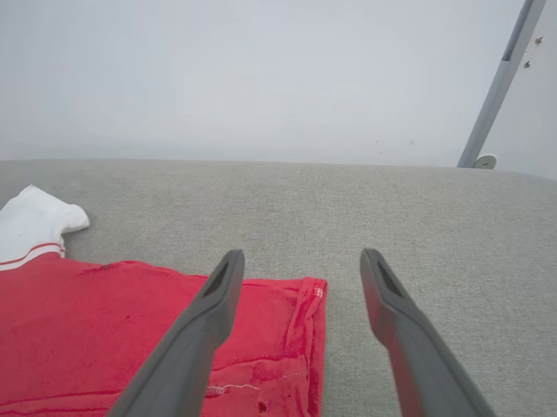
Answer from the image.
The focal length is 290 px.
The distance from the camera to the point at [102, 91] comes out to 55.5 cm.
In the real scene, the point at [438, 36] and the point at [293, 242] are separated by 40.5 cm, point to point.
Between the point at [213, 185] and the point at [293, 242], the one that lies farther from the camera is the point at [213, 185].
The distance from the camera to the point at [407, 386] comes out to 6.4 cm.
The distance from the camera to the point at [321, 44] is 45.7 cm.
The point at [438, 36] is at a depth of 42.8 cm.
